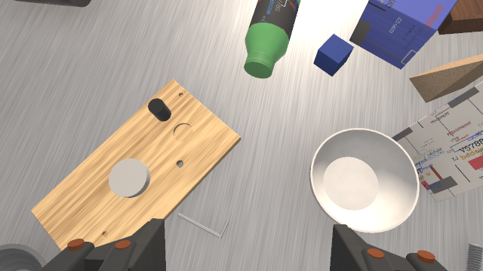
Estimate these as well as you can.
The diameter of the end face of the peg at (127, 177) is 0.04 metres.
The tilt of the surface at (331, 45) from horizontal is 0°.
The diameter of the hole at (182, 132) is 0.02 metres.
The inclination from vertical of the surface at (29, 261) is 52°.
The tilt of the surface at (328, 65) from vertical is 0°.
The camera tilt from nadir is 18°.
